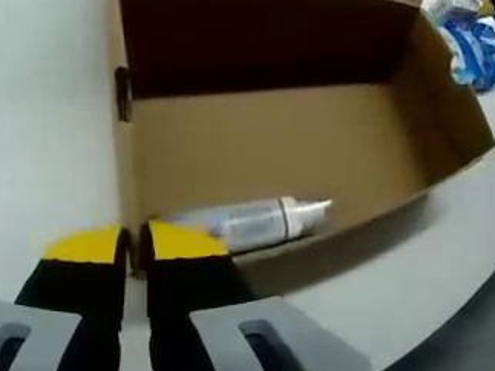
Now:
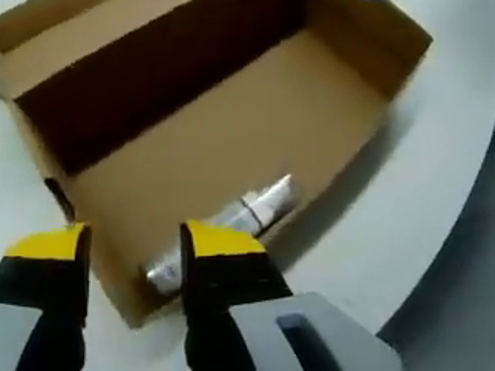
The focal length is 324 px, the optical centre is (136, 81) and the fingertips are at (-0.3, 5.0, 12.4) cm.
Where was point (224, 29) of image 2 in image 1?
[323, 40]
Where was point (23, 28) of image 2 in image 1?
out of view
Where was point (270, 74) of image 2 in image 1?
[338, 105]
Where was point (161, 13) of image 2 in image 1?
out of view
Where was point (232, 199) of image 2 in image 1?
[273, 195]
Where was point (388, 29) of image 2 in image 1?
[459, 119]
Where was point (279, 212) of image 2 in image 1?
[307, 230]
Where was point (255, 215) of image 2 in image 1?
[286, 222]
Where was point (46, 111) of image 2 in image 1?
[138, 19]
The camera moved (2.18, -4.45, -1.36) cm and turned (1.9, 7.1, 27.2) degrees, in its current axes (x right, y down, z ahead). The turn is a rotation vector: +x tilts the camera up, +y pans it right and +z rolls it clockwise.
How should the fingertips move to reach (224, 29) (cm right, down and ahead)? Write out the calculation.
In image 1: (323, 40)
Lens distortion: too large to triangulate
Depth ≈ 27.2 cm
Right of the camera ≈ 7.7 cm
Down from the camera ≈ -4.5 cm
From the fingertips = (right, down, depth) − fingertips = (7.7, -4.5, 27.2) − (-0.3, 5.0, 12.4) = (8.0, -9.5, 14.8) cm
Between the fingers? no
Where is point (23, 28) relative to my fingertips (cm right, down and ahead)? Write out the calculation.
In image 1: out of view, so can't triangulate
Depth ≈ 33.1 cm
Right of the camera ≈ -12.1 cm
Down from the camera ≈ -5.7 cm
From the fingertips = (right, down, depth) − fingertips = (-12.1, -5.7, 33.1) − (-0.3, 5.0, 12.4) = (-11.8, -10.7, 20.7) cm
Between the fingers? no
